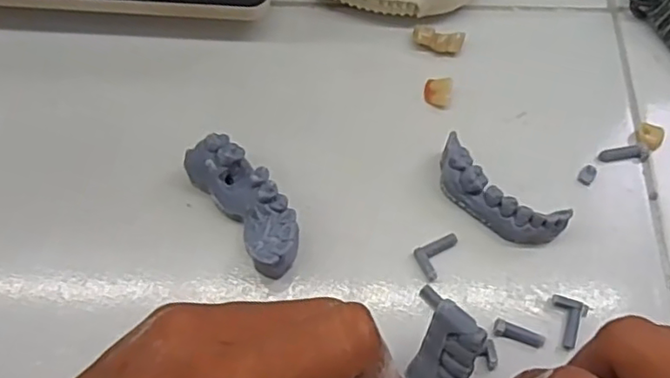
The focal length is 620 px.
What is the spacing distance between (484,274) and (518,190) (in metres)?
0.046

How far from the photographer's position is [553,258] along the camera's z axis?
281 millimetres

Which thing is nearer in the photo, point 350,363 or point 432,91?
point 350,363

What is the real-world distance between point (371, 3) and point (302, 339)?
0.192 meters

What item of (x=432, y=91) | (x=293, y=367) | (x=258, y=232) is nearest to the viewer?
(x=293, y=367)

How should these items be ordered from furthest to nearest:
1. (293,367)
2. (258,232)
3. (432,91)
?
(432,91) > (258,232) > (293,367)

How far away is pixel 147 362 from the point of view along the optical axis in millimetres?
193

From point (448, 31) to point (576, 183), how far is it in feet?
0.327

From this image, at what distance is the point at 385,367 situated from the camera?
203 mm

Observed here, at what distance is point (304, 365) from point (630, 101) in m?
0.228

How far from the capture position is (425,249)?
0.915ft

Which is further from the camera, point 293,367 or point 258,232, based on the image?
point 258,232

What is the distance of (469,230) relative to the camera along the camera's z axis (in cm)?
28.6

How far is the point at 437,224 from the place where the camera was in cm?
28.7

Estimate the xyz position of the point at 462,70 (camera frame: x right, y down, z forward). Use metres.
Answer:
(0.066, -0.061, 0.321)

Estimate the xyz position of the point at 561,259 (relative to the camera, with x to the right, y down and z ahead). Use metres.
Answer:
(0.102, 0.032, 0.281)

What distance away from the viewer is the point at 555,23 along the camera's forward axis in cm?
33.5

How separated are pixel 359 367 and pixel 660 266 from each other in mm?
168

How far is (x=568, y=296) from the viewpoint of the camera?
273 mm

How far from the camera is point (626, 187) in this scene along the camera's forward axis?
0.295 meters

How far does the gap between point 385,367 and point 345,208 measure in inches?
4.03

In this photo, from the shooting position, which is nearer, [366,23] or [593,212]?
[593,212]

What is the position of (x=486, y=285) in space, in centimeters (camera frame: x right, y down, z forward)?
(6.8, 4.3, 27.7)
